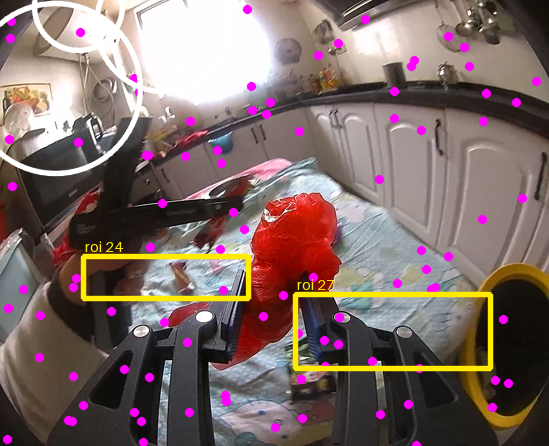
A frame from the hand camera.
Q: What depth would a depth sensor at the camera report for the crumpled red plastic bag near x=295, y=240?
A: I'd say 11.7 cm.
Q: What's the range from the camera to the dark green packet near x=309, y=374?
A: That's 16.0 cm.
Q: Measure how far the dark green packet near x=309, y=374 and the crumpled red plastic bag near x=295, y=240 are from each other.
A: Looks like 14.1 cm.
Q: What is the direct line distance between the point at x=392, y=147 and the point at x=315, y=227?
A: About 90.2 cm.
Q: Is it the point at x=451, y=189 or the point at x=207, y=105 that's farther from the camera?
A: Farther: the point at x=207, y=105
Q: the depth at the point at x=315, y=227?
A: Estimated at 12.1 cm.
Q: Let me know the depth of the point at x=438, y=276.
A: Looks like 20.3 cm.
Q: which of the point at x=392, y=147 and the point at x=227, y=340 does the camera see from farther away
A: It's the point at x=392, y=147.
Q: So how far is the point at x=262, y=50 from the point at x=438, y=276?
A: ~233.0 cm
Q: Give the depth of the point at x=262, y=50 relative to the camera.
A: The point at x=262, y=50 sits about 159.1 cm away.
